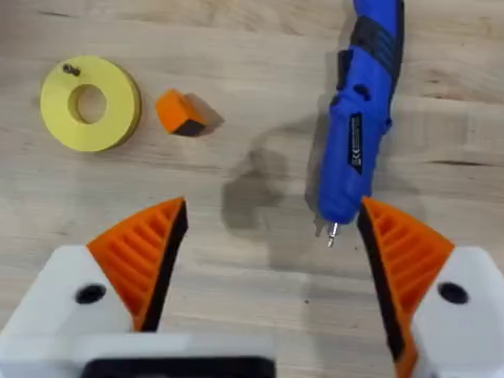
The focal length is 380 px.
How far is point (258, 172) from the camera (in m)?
0.376
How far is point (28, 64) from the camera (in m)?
0.373
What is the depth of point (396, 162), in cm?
37.1
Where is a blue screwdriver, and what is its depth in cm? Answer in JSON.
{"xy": [369, 62], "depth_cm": 32.8}
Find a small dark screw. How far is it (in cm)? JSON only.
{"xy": [70, 69], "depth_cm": 35.2}
